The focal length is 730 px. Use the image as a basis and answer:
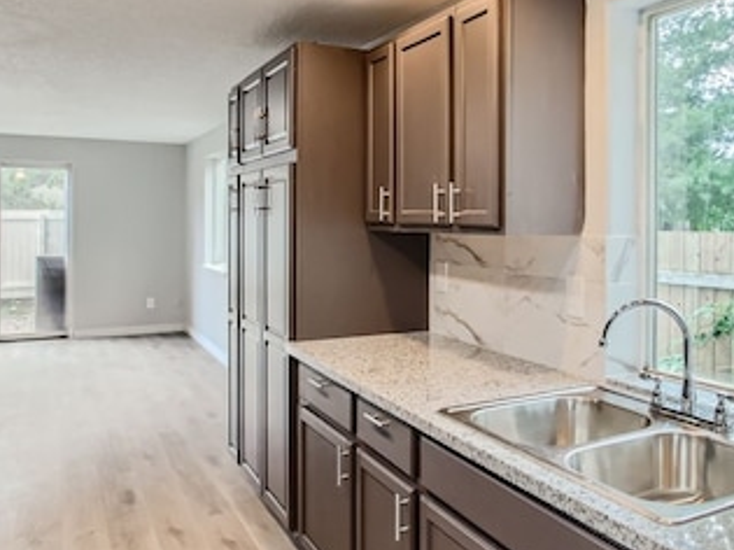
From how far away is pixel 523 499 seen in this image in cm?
153

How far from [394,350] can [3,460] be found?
2.86m

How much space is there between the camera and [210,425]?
523cm

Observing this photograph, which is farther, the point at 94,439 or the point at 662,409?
the point at 94,439

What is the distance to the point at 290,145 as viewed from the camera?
10.4 feet

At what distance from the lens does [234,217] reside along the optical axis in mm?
4018

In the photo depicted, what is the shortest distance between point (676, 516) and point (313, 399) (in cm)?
180

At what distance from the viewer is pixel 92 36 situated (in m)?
3.91

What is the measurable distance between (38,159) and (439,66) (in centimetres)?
718

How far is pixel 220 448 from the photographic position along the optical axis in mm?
4708

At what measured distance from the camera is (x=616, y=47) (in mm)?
2203

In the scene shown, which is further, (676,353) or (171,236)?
(171,236)

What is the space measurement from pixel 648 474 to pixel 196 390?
493 centimetres

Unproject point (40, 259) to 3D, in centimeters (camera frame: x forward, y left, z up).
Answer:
(886, 356, 20)

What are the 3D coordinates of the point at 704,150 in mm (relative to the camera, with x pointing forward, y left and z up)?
(2039, -1005, 371)

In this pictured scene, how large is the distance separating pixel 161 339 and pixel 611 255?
7.29m

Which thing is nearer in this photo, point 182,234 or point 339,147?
point 339,147

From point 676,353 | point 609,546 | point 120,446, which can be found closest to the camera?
point 609,546

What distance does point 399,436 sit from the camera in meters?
2.11

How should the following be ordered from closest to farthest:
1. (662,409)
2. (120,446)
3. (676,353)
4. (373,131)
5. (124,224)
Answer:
(662,409) < (676,353) < (373,131) < (120,446) < (124,224)

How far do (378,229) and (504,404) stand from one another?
1.37 m

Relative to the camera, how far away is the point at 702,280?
206 centimetres

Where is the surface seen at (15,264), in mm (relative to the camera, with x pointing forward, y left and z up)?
(8767, 3782, 143)
